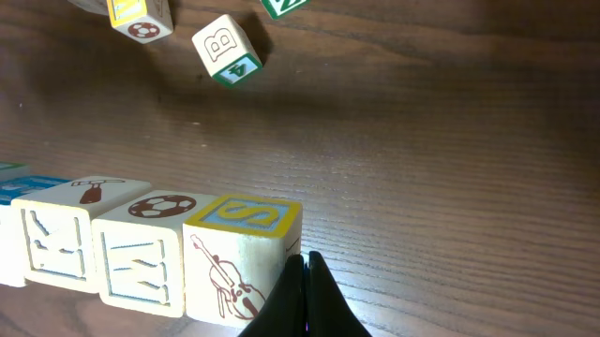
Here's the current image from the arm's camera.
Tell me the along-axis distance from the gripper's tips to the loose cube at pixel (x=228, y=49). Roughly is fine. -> 13 centimetres or so.
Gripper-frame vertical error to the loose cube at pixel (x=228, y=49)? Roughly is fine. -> Move the gripper 6 centimetres up.
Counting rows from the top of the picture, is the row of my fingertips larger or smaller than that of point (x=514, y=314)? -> The row number is smaller for the fingertips.
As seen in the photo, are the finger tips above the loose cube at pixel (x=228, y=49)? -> No.
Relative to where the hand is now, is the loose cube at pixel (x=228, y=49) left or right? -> left
